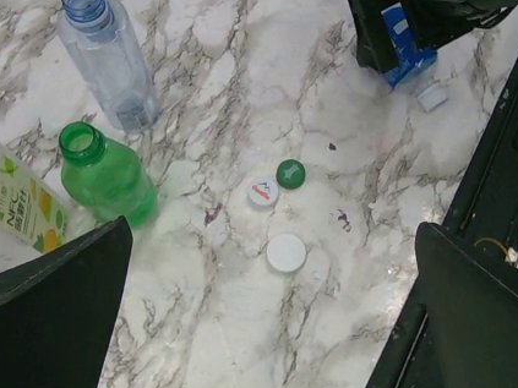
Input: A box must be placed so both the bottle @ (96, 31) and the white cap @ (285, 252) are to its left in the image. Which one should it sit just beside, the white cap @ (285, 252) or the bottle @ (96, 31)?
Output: the white cap
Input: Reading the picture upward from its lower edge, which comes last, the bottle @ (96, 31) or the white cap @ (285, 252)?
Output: the bottle
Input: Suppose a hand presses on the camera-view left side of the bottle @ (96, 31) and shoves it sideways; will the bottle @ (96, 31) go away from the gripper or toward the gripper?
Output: toward the gripper
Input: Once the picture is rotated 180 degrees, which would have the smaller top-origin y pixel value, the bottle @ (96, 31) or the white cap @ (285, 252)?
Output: the white cap
